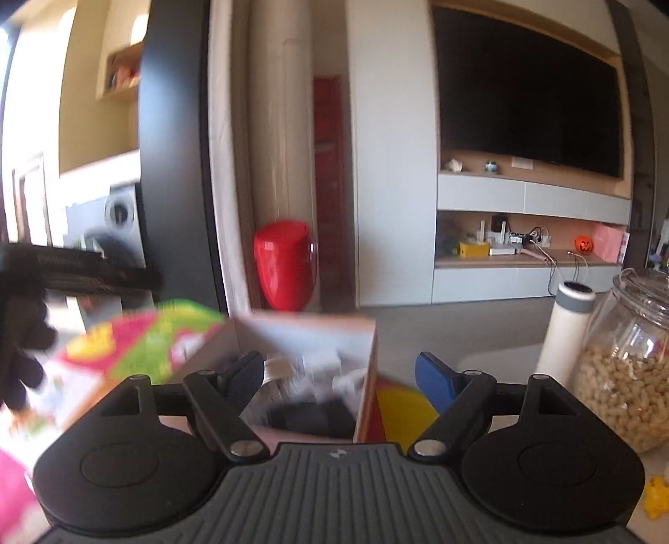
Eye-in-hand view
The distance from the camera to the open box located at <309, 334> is 0.39 m.
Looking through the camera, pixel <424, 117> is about 1.43 m away.
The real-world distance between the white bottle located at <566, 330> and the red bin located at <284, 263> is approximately 1.01 m.
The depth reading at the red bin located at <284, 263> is 1.20 m.
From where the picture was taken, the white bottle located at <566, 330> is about 0.36 m away.
